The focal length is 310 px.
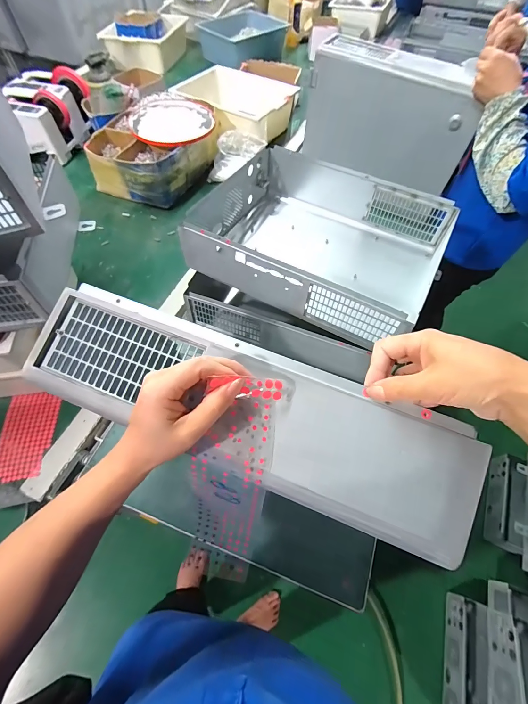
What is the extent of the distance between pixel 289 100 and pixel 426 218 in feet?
2.251

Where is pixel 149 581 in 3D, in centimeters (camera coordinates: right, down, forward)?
(-42.1, 84.6, 115.6)

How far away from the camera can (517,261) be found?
1.769 meters

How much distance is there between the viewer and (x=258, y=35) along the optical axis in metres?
1.292

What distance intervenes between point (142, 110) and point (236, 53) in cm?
72.7

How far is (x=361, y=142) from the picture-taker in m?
1.001

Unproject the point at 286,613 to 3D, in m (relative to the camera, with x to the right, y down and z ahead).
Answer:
(0.074, 0.846, 1.015)

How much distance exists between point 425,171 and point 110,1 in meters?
1.468

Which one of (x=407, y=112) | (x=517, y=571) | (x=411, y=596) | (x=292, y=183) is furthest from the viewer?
(x=411, y=596)

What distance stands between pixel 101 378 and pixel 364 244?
587 mm

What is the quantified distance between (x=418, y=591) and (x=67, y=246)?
4.994 feet

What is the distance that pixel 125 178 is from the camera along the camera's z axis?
831 millimetres

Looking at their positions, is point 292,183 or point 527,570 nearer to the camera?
point 292,183

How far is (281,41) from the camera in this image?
1340 millimetres

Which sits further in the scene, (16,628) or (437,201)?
(437,201)

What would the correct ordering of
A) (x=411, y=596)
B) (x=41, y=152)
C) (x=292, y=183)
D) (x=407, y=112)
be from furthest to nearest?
(x=411, y=596) > (x=407, y=112) > (x=292, y=183) > (x=41, y=152)

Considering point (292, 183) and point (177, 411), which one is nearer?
point (177, 411)

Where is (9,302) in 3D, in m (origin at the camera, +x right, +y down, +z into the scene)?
(-0.357, -0.070, 0.440)

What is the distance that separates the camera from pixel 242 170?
63.9 cm

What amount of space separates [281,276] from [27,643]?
485 millimetres

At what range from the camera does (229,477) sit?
276 millimetres

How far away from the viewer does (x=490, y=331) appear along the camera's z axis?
172.0 cm

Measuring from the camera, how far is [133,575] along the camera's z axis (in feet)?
3.731
